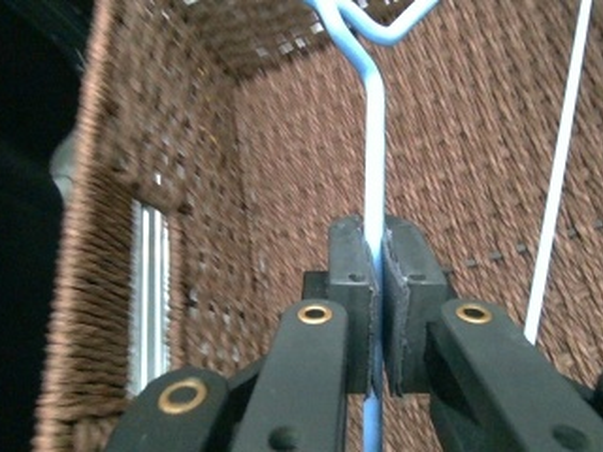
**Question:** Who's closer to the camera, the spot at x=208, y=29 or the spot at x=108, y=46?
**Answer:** the spot at x=108, y=46

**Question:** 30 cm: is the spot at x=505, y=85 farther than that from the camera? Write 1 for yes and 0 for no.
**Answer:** 0

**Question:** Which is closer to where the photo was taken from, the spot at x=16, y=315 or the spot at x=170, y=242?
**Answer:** the spot at x=170, y=242

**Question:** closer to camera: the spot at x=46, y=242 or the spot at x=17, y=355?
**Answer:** the spot at x=17, y=355

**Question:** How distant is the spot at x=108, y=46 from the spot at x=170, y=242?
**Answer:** roughly 8.6 cm

